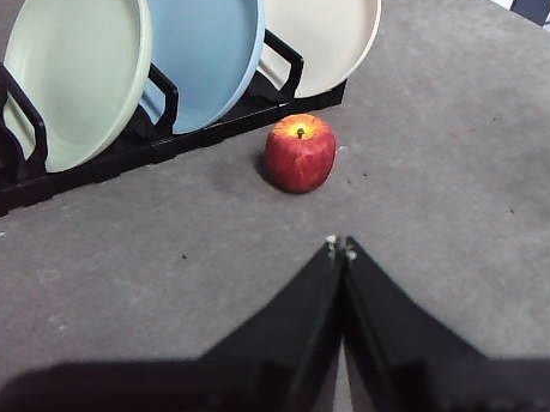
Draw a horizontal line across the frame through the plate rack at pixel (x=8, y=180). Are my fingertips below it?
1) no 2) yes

2) yes

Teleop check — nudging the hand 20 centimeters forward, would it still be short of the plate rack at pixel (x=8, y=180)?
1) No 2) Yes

2) Yes

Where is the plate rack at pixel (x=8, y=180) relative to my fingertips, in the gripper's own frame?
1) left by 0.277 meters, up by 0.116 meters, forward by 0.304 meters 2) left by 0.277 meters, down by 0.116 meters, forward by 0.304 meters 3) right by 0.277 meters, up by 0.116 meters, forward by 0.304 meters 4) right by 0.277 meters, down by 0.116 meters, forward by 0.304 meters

2) left by 0.277 meters, down by 0.116 meters, forward by 0.304 meters

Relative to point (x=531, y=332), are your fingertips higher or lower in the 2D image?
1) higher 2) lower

1) higher

